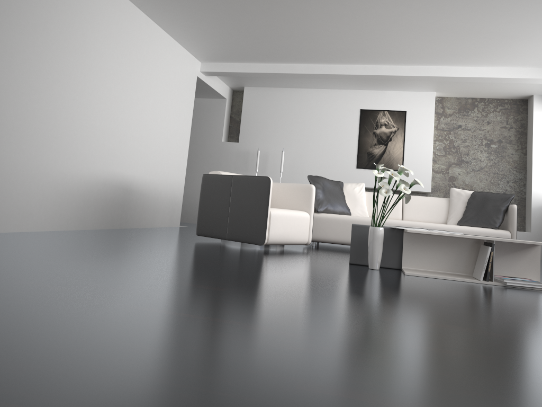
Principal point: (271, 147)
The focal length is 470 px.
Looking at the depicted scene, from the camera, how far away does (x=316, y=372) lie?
1.10 m

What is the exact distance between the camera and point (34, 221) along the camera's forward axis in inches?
155

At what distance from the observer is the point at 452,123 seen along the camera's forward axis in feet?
25.3

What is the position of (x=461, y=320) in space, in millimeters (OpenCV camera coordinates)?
(763, 693, 1870)

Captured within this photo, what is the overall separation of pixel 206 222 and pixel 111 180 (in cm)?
124

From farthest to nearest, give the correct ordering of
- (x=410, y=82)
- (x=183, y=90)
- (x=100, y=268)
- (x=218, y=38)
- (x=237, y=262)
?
1. (x=410, y=82)
2. (x=183, y=90)
3. (x=218, y=38)
4. (x=237, y=262)
5. (x=100, y=268)

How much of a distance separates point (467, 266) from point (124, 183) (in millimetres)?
3631

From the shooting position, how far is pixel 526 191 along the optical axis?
7290 millimetres

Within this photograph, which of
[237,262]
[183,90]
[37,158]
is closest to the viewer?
[237,262]

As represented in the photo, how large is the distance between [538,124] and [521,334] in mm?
6410

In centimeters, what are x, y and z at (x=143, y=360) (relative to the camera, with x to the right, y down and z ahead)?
(-29, 49, 107)

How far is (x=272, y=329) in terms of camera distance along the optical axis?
1447 mm

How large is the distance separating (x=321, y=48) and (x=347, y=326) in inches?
192

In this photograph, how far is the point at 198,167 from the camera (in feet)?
27.4

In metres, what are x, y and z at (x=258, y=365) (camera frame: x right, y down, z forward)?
(-0.03, 0.52, 1.10)

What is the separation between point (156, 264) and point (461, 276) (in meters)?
2.16

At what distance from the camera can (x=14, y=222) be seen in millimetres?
3724

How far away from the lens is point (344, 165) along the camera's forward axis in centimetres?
775

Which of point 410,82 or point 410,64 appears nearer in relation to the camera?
point 410,64

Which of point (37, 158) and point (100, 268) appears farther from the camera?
point (37, 158)

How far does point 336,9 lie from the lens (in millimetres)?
4881

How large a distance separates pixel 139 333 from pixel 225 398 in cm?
46

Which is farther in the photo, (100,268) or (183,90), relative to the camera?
(183,90)
